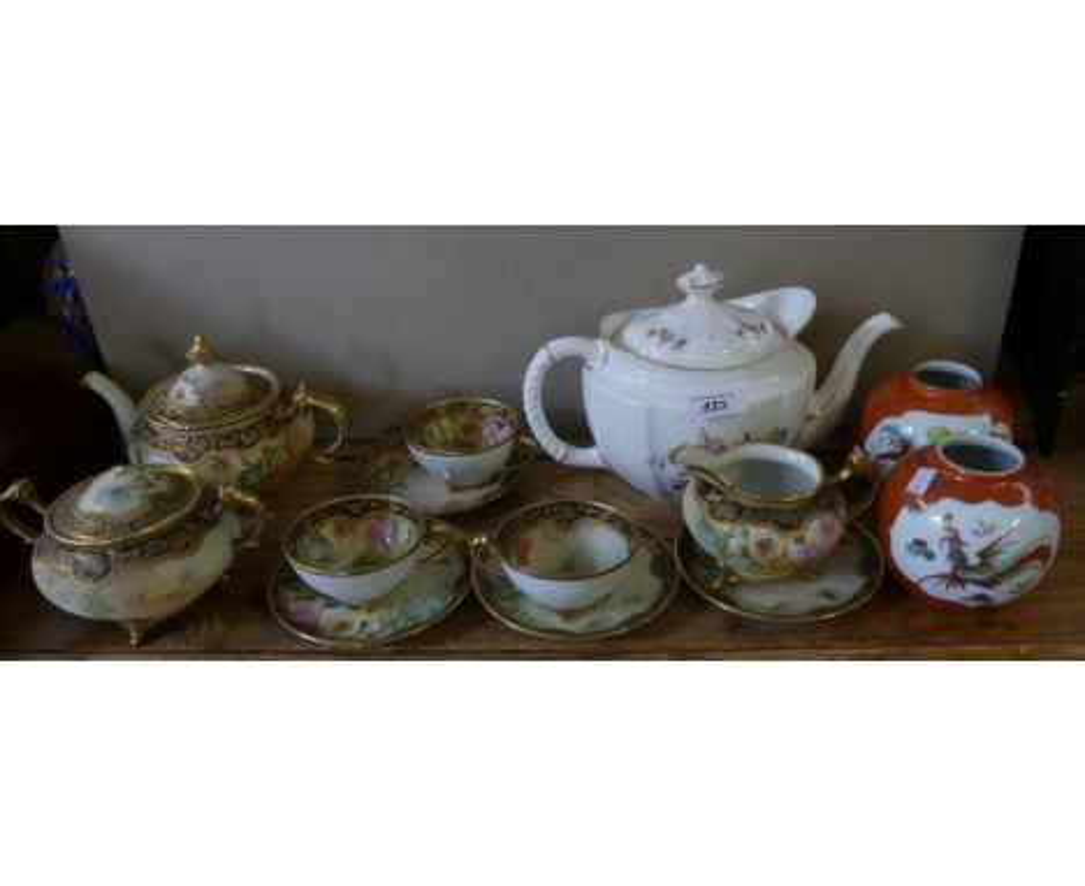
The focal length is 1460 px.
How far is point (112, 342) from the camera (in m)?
1.131
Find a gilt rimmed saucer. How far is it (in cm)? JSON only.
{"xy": [791, 592], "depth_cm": 96.7}
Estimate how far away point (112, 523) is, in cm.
92.1
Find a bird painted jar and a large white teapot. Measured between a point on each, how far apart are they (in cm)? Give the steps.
Bird painted jar: pixel (970, 523), depth ≈ 90.5 cm
Large white teapot: pixel (696, 381), depth ≈ 98.6 cm
Offset across the image ≈ 18.5 cm
Depth offset = 98.6 − 90.5 = 8.1 cm
Total distance = √(offset across the image² + depth offset²) = √(18.5² + 8.1²) = 20.2 cm
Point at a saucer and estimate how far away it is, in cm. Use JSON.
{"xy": [381, 613], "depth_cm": 96.1}
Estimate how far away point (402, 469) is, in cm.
111.2
